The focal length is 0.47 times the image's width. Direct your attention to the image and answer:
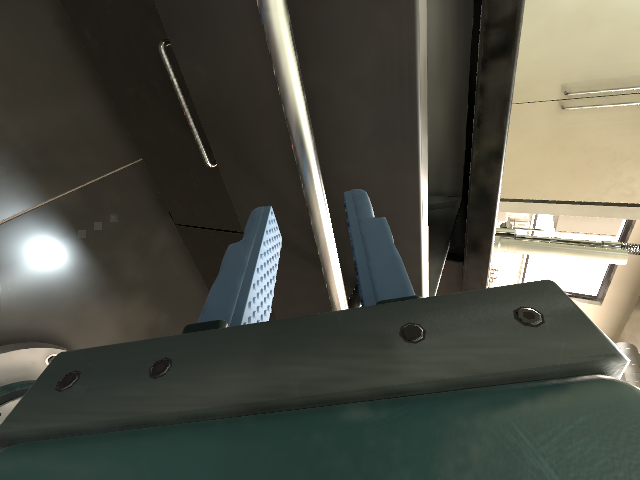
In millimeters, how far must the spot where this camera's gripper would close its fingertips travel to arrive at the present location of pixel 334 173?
65

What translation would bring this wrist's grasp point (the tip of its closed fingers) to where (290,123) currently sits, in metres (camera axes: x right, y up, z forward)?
(-0.010, 0.044, -0.002)

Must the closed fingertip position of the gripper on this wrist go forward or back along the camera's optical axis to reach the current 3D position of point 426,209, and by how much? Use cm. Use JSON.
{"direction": "forward", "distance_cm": 5.3}

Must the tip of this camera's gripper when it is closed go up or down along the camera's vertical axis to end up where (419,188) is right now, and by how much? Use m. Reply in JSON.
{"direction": "up", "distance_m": 0.019}

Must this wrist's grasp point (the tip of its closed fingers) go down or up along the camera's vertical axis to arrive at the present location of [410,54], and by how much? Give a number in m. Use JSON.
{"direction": "up", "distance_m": 0.077}

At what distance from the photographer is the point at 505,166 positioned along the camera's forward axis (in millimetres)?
1890

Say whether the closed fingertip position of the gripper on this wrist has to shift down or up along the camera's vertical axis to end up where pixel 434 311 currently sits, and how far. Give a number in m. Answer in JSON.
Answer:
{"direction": "down", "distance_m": 0.026}

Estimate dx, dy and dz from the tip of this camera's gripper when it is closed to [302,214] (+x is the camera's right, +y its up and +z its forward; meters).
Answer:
(-0.009, 0.008, 0.089)

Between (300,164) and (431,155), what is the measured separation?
0.551 m

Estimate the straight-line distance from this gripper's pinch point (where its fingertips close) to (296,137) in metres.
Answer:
0.039

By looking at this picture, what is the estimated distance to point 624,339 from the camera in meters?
4.733

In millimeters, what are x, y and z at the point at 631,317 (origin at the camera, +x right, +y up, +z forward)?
(4578, -1139, 4598)

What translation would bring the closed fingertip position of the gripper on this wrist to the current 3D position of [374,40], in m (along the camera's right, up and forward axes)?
(0.031, 0.086, 0.001)

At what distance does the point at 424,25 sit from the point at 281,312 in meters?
0.277

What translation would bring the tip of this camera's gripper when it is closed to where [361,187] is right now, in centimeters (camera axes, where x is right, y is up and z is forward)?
(3.1, 2.3, 5.2)

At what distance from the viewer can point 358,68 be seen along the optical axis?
164 millimetres

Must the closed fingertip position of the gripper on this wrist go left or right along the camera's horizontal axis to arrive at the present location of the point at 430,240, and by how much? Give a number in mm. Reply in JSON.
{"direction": "right", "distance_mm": 201}

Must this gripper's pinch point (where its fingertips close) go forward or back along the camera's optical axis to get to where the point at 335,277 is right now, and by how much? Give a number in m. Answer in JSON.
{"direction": "forward", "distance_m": 0.049}

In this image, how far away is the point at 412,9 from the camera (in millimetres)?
140

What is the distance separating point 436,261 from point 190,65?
0.433 meters
